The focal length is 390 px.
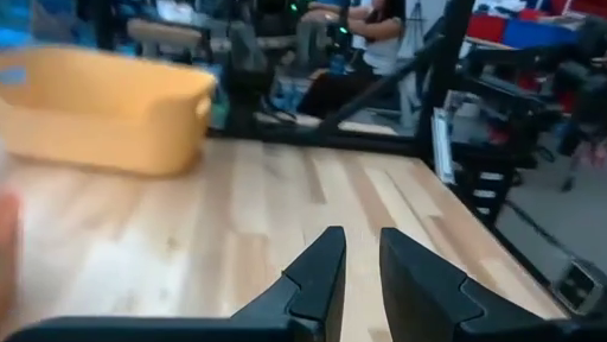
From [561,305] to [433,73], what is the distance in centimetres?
45.1

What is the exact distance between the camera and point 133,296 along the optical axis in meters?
0.34

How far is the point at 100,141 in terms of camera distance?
509 millimetres

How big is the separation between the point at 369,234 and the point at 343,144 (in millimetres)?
292

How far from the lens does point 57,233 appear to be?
40.9cm

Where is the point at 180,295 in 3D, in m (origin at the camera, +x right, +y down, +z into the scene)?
(-0.111, 0.113, 0.353)

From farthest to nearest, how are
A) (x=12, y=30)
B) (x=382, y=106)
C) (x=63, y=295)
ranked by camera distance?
(x=12, y=30) → (x=382, y=106) → (x=63, y=295)

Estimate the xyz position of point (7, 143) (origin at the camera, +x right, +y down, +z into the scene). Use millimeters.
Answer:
(-384, -36, 522)

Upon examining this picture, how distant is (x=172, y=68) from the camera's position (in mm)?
643

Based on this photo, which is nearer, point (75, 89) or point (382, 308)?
point (382, 308)

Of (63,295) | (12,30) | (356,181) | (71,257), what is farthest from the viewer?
(12,30)

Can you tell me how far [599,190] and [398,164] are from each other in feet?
10.29

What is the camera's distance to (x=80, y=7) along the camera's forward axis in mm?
3946

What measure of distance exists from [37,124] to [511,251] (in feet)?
2.08

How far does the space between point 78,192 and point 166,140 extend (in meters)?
0.12

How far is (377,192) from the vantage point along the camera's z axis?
0.60 m

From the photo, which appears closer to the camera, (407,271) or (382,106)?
(407,271)

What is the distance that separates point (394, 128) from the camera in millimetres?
796

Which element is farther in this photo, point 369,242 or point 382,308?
point 369,242

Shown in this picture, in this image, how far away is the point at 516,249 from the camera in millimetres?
498

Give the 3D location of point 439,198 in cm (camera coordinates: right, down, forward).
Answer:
(22.2, 4.6, 61.3)

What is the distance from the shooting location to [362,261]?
43.3cm

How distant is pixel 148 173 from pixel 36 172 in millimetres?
134
